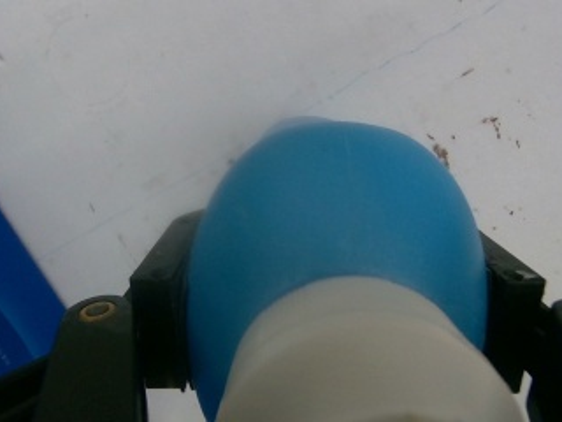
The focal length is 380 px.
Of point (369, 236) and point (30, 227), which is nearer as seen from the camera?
point (369, 236)

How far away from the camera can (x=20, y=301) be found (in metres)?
0.222

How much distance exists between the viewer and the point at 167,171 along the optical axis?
9.17 inches

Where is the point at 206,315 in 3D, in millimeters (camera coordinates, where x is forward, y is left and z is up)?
(76, 15, -21)

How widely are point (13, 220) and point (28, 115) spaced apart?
69 mm

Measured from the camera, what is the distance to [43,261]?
24.7 centimetres

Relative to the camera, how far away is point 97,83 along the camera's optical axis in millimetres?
223

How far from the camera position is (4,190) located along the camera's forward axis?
0.238 metres

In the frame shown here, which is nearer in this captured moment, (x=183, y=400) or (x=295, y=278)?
(x=295, y=278)

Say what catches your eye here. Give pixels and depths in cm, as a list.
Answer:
- upright blue bottle (334, 255): 6.9 cm

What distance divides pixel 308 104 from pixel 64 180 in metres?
0.158

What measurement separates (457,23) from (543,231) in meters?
0.134

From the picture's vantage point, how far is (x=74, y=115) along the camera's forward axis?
227 millimetres

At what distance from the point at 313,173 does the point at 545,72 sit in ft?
0.689

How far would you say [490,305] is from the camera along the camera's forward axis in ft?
0.263

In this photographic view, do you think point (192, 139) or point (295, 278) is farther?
point (192, 139)

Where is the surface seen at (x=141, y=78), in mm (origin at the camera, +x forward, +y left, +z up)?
(222, 82, 78)

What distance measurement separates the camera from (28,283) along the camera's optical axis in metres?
0.234
